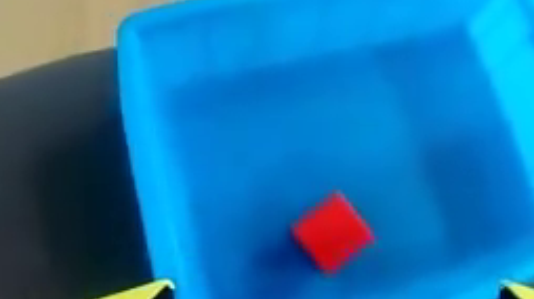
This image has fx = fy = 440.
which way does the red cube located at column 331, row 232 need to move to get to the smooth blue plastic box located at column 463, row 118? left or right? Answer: right
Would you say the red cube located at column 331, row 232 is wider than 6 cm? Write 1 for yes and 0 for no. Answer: 0
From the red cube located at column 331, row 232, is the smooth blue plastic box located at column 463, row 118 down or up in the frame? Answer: up
